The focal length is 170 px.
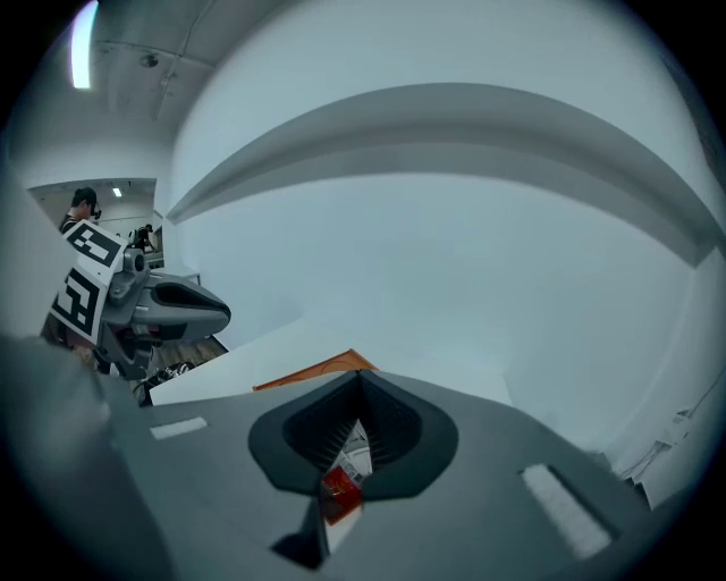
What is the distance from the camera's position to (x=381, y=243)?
52.9 centimetres

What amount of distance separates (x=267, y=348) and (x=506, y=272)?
2.587 ft

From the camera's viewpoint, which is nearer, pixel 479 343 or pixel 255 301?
pixel 479 343

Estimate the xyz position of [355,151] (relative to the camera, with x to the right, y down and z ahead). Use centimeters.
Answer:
(-2.6, -46.1, 49.0)

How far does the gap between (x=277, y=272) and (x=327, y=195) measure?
0.446 metres

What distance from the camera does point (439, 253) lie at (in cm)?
46.0

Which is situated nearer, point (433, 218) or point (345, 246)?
point (433, 218)

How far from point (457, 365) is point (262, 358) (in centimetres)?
64.6

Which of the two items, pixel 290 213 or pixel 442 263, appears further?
pixel 290 213

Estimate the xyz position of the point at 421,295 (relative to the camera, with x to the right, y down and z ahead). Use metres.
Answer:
(0.179, 0.024, 0.511)

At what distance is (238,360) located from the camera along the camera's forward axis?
1.544 ft

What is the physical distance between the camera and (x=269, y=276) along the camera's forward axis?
82.2 cm

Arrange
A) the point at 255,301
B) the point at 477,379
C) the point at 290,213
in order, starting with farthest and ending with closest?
the point at 255,301 → the point at 290,213 → the point at 477,379

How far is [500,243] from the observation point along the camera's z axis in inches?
14.88

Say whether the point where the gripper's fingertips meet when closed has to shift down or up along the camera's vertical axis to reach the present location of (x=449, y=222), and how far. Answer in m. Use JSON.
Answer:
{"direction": "up", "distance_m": 0.232}

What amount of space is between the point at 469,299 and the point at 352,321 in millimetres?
416

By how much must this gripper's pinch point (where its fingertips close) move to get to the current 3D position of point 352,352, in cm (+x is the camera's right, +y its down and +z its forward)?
(-2.2, 11.2, 31.4)

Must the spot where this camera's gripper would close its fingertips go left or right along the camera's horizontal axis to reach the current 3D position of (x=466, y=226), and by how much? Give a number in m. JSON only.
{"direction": "right", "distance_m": 0.288}

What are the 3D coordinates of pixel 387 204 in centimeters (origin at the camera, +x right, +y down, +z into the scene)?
(7.4, -25.4, 49.2)

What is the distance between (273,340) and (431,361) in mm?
572

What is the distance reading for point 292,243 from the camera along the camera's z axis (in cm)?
69.7

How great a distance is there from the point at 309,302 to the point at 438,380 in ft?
1.906

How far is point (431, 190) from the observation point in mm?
427

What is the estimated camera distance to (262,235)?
0.779 meters

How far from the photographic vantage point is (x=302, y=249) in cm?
67.8

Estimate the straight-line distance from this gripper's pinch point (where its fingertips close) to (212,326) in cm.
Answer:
16.9

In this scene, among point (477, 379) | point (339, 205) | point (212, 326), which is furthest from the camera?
point (339, 205)
